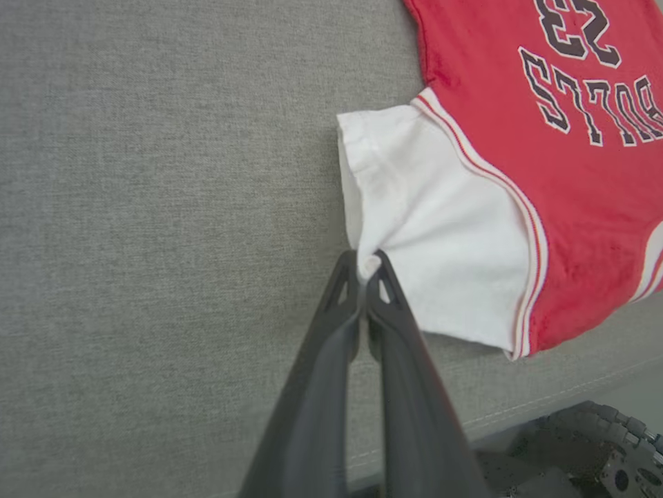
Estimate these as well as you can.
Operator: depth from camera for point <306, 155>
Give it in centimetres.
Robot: 17.5 cm
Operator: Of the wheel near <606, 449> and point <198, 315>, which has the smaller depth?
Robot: point <198, 315>
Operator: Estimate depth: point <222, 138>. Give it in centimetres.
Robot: 16.6 cm
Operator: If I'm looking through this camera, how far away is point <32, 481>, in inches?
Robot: 5.2 in
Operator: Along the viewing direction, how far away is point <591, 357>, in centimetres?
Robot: 21.3 cm
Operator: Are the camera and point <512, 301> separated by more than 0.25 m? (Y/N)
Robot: N
